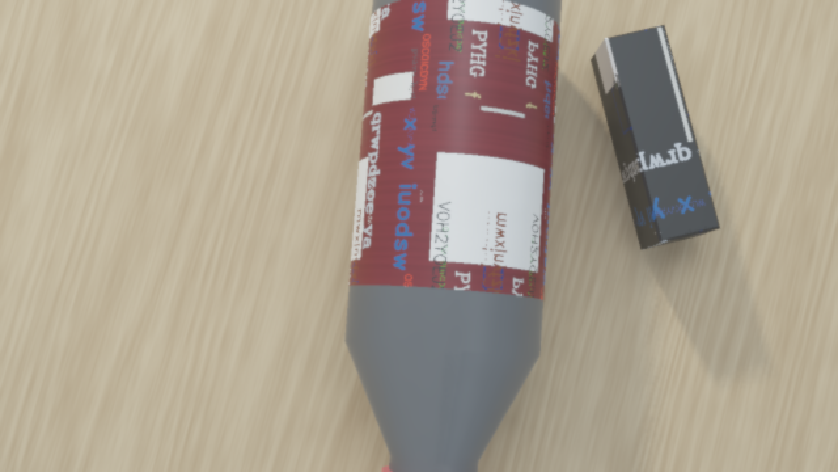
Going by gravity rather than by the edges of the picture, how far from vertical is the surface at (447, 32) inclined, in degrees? 78
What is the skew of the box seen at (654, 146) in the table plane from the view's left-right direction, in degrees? 76
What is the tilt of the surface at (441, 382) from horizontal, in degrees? 26
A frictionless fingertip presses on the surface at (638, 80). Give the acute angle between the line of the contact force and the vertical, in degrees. 0
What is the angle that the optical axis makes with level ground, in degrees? 84
